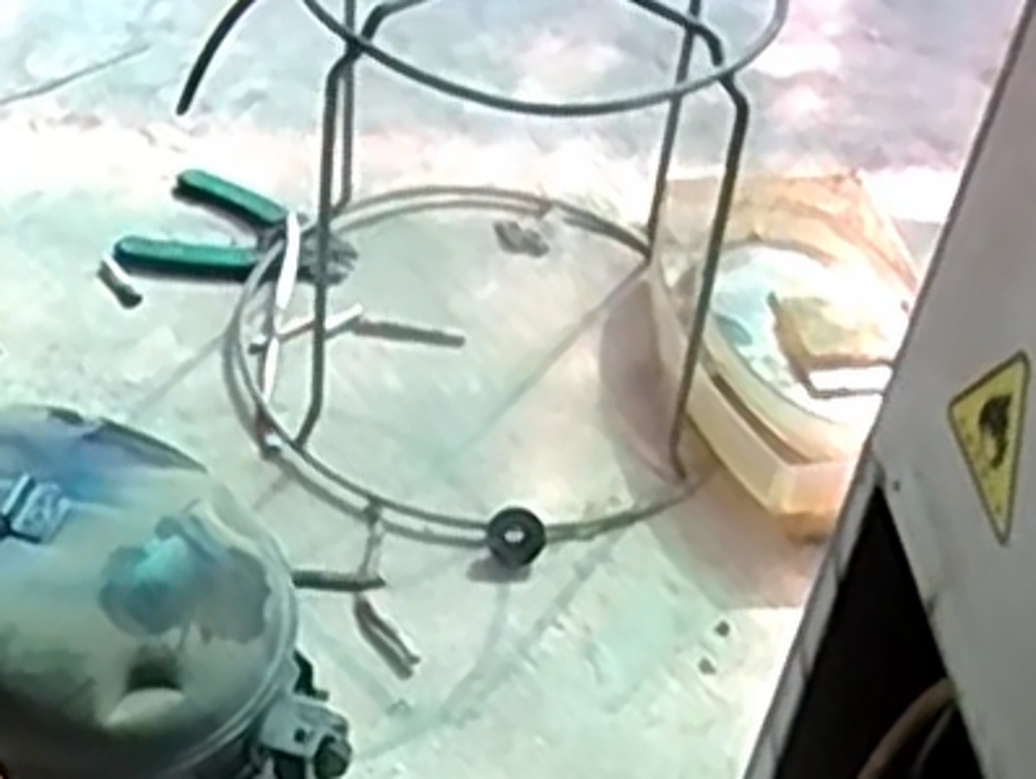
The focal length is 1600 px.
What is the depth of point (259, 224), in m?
0.939
